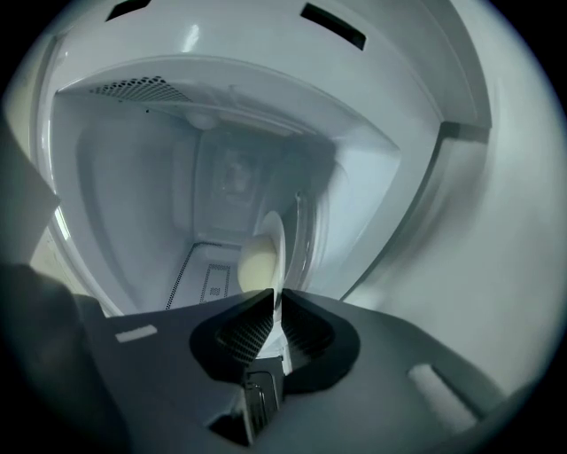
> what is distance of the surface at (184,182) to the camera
around 9.4 in
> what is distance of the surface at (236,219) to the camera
around 13.6 in
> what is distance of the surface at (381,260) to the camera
around 3.7 in
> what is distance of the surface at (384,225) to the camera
around 2.6 in
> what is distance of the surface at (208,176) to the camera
around 10.7 in
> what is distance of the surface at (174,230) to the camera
around 9.9 in
